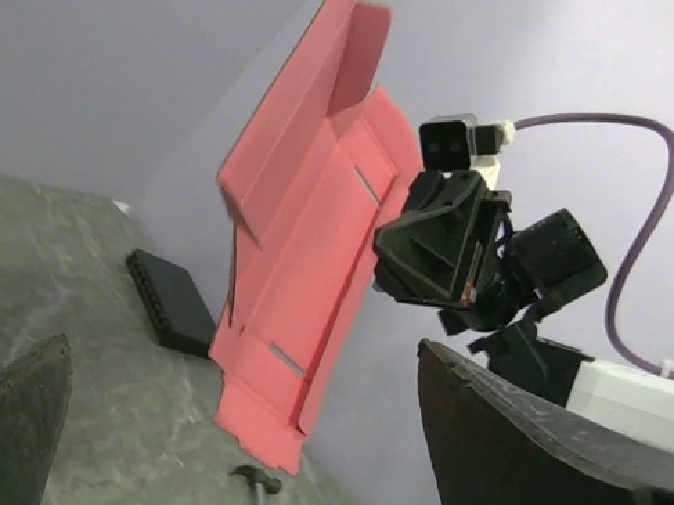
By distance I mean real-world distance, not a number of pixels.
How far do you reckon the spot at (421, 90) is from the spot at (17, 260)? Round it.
Close to 56 cm.
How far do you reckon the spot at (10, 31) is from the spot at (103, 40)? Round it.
Close to 12 cm.
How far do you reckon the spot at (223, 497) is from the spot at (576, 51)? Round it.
Close to 68 cm.
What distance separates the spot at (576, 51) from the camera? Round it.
That's 80 cm.
